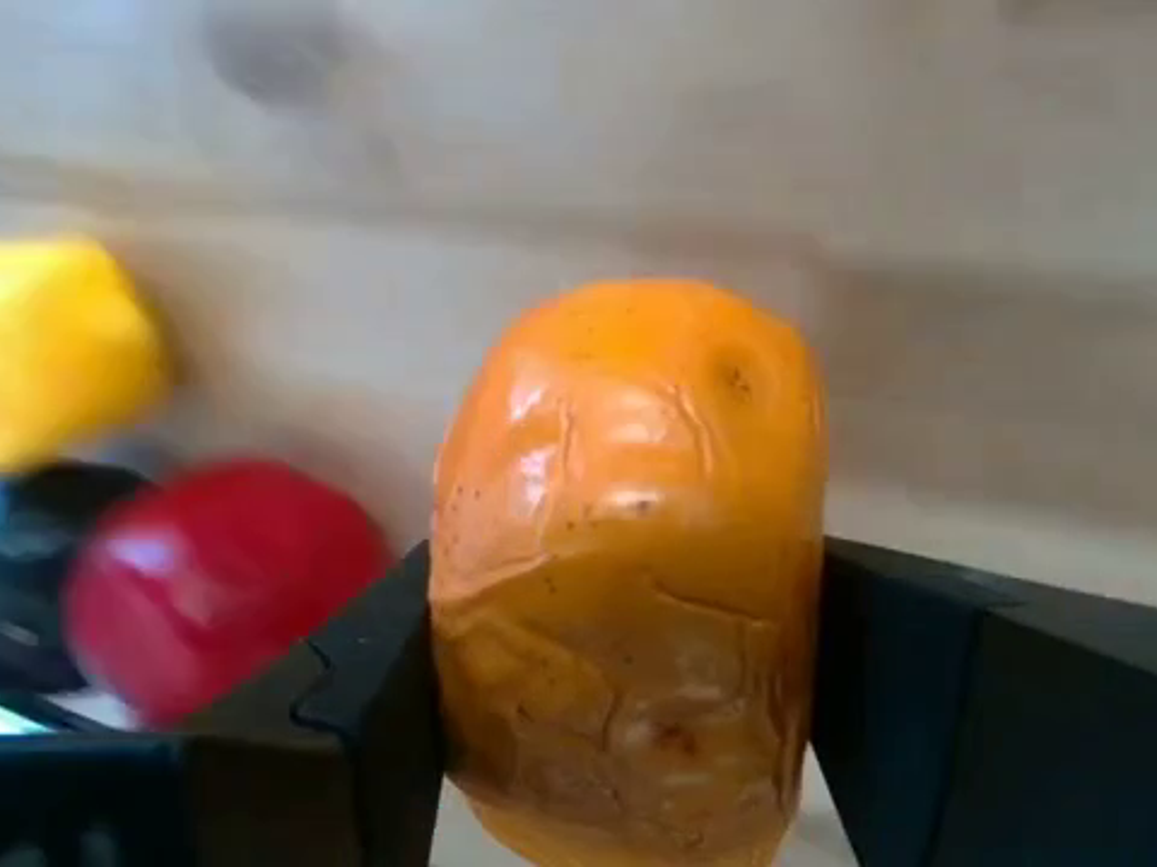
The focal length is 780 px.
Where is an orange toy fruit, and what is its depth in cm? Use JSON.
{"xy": [625, 579], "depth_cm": 7.2}
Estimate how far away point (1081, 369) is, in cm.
11.4
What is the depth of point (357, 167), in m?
0.14
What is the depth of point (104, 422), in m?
0.17
